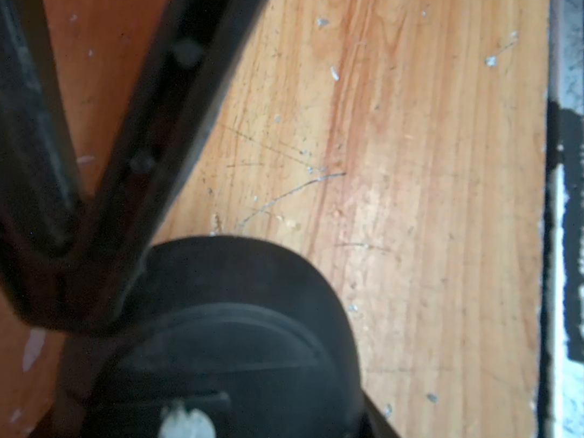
- Point (393, 197): less than 8cm from camera? Write 1 for yes and 0 for no.
- 0
- How much extra depth does point (489, 36) have over point (420, 401)?
- 2.9cm
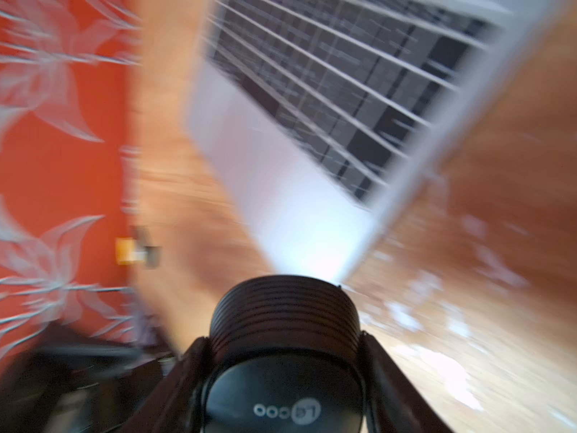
- The black ribbed mouse seen at (283, 310): less than 20cm from camera? Write 1 for yes and 0 for no.
- 1
- How much extra depth does point (117, 330) have over point (278, 120)?
- 42.3cm
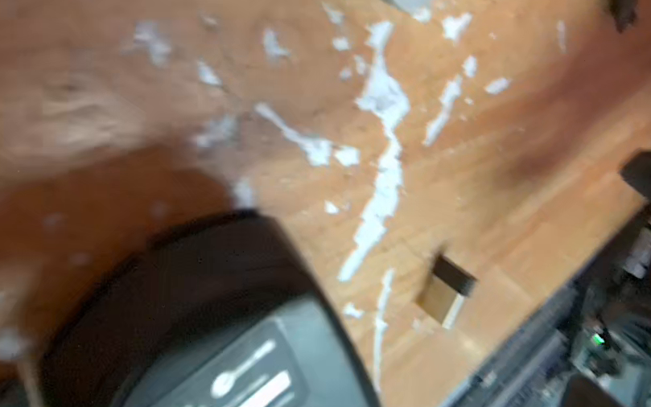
- The black oval mouse seen at (220, 386): less than 7.3cm from camera? Write 1 for yes and 0 for no.
- 0
- How much extra depth does point (619, 232) have over point (25, 370)?
- 29.8cm
